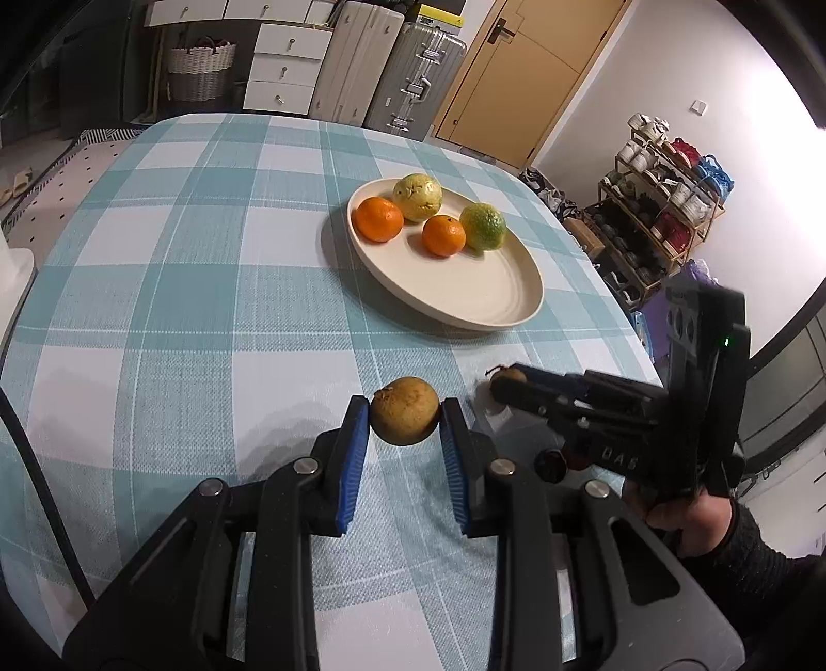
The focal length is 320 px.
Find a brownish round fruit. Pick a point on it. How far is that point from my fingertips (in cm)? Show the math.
Where the fingertips would meet: pixel (404, 406), depth ≈ 13.1 cm
Brownish round fruit: pixel (406, 417), depth ≈ 11.4 cm
Ahead = object depth - fingertip depth = 11.4 - 13.1 = -1.7 cm
Right of the fingertips ≈ 0.1 cm
Down from the fingertips ≈ 0.0 cm
Distance = sqrt(ahead^2 + right^2 + down^2) = sqrt((-1.7)^2 + 0.1^2 + 0.0^2) = 1.7 cm
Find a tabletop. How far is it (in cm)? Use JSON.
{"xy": [155, 310], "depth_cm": 15.9}
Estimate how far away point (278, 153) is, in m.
0.319
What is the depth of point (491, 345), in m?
0.252
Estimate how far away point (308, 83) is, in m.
1.156
